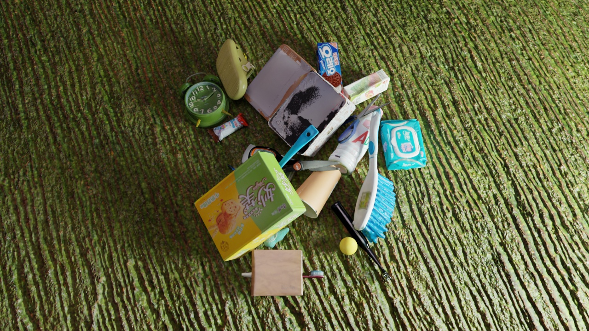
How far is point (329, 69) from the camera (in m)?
1.092
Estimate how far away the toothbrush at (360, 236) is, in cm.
97.3
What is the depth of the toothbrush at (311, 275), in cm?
95.3
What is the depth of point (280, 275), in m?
0.926
